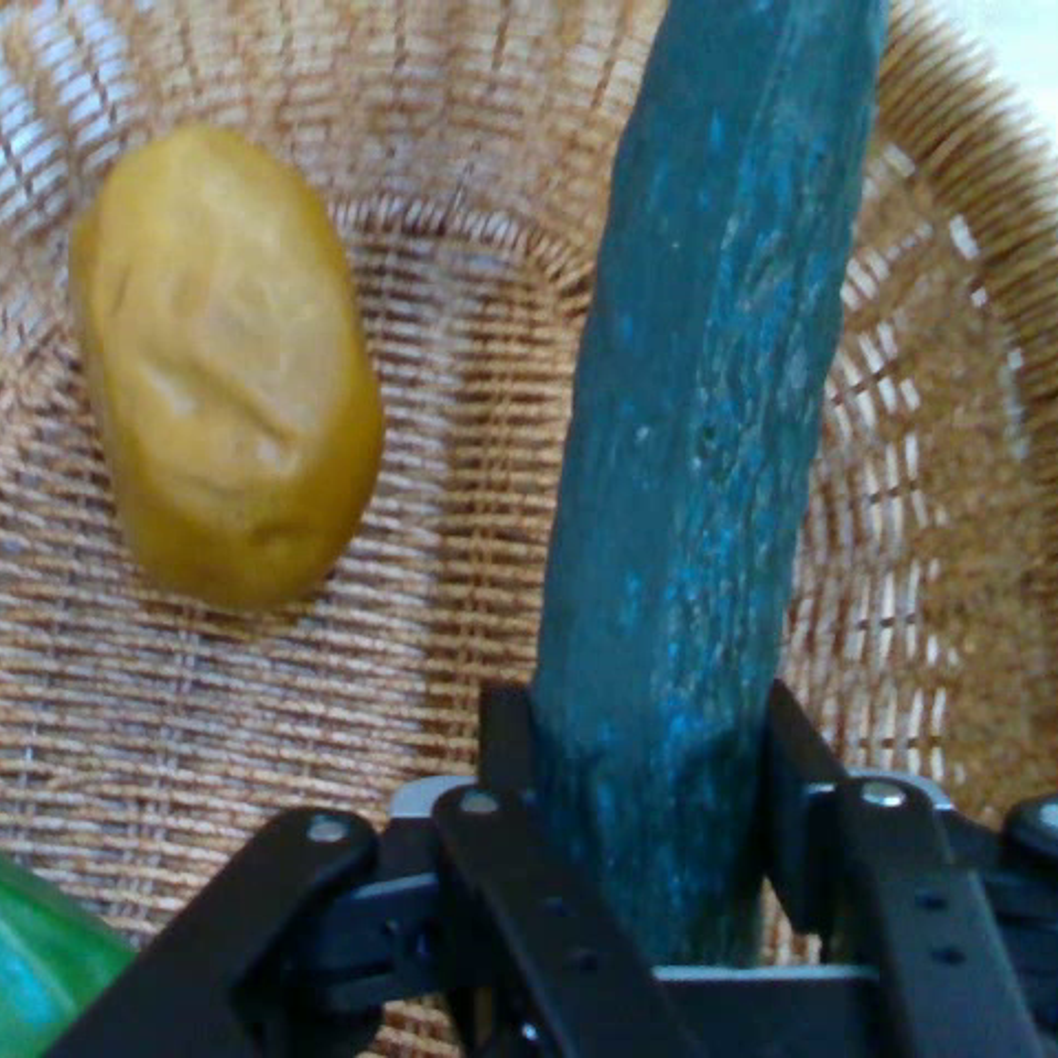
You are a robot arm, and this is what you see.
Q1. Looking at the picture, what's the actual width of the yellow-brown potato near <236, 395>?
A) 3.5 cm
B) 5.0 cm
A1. B

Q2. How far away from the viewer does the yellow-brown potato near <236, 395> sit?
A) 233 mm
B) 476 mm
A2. A

